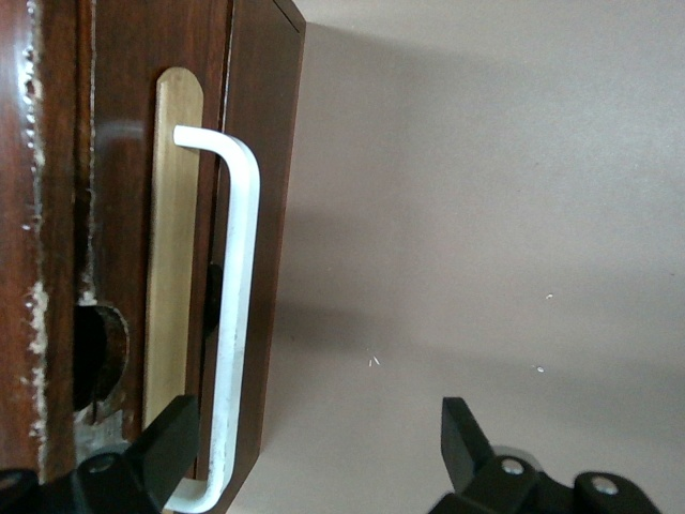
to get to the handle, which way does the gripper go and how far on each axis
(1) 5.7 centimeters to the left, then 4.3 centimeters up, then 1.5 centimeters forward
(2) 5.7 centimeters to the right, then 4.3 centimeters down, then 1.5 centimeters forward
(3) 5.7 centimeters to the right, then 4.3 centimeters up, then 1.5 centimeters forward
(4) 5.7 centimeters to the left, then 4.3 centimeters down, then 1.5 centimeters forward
(4)
